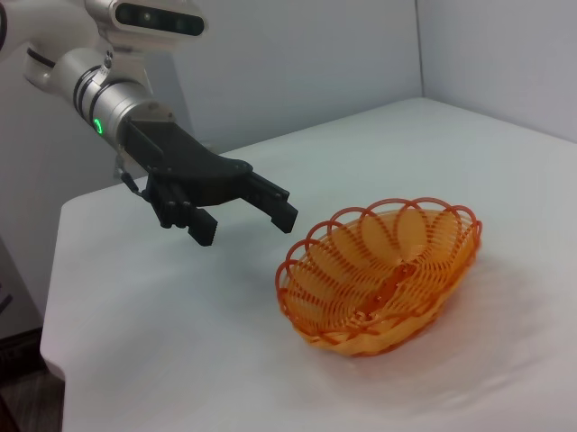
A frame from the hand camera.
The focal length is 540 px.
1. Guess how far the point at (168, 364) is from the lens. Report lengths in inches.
16 in
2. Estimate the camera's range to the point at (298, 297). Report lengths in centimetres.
40 cm
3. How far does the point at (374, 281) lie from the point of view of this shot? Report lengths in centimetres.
43 cm
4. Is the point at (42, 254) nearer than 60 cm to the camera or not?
nope
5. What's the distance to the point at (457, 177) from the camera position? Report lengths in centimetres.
60 cm
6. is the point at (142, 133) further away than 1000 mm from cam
nope
